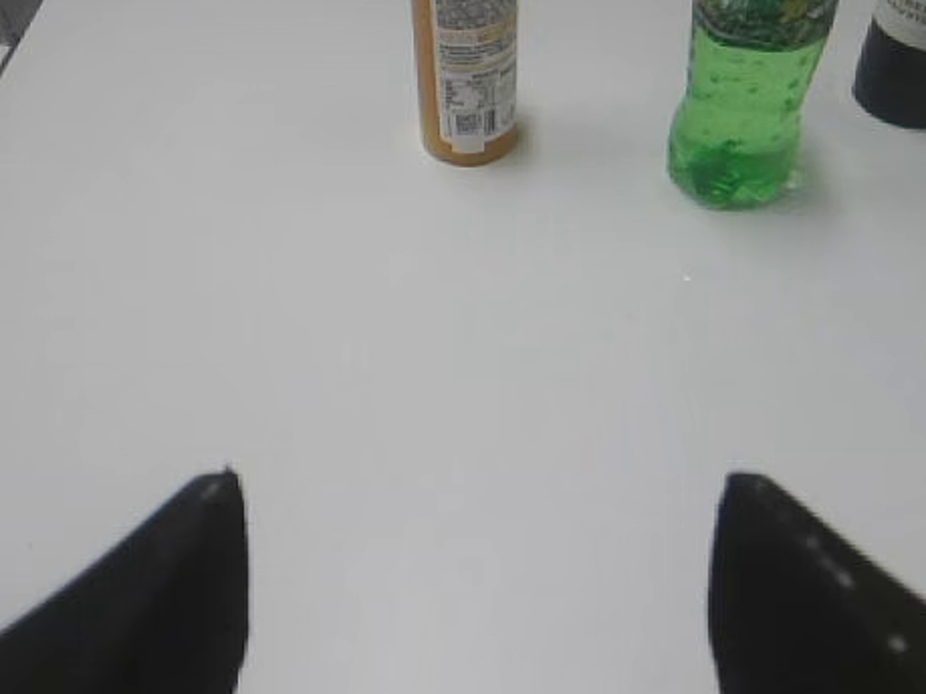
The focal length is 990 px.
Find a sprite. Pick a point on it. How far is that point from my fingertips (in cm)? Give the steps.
Where the fingertips would meet: at (476, 549), depth: about 12.0 cm
Sprite: at (759, 21), depth: about 41.0 cm
Ahead = object depth - fingertip depth = 41.0 - 12.0 = 29.0 cm
Right of the fingertips: about 12.2 cm
Down from the fingertips: about -14.0 cm
Straight-line distance = sqrt(ahead^2 + right^2 + down^2) = sqrt(29.0^2 + 12.2^2 + (-14.0)^2) = 34.4 cm
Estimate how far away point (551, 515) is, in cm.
38.2
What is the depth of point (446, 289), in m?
0.46
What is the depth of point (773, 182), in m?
0.48
